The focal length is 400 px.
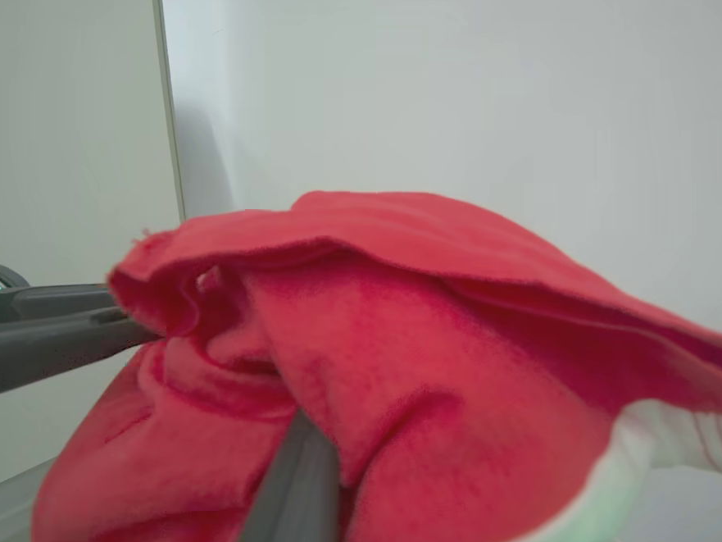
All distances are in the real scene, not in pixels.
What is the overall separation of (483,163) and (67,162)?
24.50 inches

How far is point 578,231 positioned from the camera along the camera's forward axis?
46.3 centimetres

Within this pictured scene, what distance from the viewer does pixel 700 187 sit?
0.376 m

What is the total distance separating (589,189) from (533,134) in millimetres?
91

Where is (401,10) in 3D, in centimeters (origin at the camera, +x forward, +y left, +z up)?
(54.5, -5.3, 34.4)

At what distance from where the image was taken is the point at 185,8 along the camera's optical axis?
83.1 cm

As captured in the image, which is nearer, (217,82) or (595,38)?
(595,38)

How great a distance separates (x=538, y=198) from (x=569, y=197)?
0.036 meters

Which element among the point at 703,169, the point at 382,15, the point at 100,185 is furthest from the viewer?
the point at 100,185

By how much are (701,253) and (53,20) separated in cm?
76.1

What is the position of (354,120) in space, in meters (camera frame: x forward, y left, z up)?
(0.647, 0.013, 0.235)

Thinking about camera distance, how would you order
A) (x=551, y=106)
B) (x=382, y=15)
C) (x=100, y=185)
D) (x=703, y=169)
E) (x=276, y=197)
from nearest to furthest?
(x=703, y=169) < (x=551, y=106) < (x=382, y=15) < (x=100, y=185) < (x=276, y=197)

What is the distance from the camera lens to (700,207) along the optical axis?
380mm

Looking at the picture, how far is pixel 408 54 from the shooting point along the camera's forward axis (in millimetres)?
556

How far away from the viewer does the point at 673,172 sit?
38.9 centimetres

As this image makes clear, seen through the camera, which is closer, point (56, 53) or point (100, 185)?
point (56, 53)

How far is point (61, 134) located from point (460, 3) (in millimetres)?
569

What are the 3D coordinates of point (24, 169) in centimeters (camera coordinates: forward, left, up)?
(52.2, 43.6, 13.1)

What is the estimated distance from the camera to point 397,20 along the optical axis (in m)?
0.554

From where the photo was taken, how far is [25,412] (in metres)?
0.661

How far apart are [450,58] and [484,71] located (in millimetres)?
52

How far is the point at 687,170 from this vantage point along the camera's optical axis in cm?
38.0
